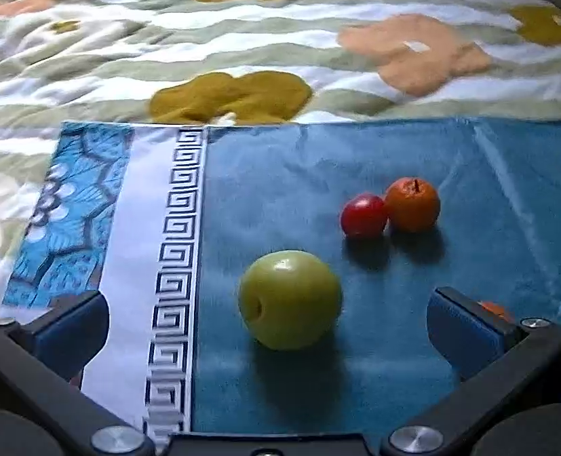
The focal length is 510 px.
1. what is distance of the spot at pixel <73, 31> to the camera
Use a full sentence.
The estimated depth of the spot at pixel <73, 31> from the camera is 0.93 m.
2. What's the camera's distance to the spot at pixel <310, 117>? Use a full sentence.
The distance from the camera to the spot at pixel <310, 117> is 0.74 m.
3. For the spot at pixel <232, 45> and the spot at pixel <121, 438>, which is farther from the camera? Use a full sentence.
As for the spot at pixel <232, 45> and the spot at pixel <121, 438>, the farther away is the spot at pixel <232, 45>.
